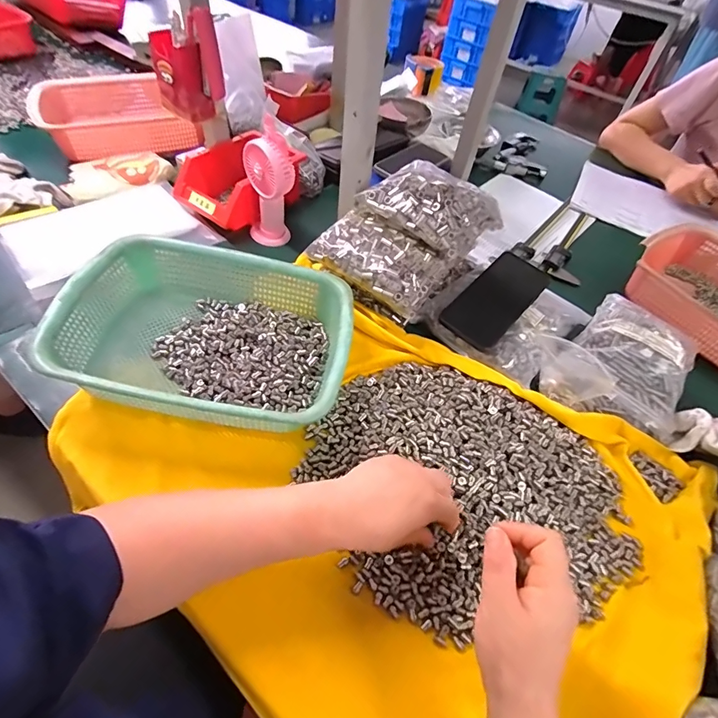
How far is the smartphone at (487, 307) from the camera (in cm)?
55.1
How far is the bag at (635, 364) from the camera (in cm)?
53.7
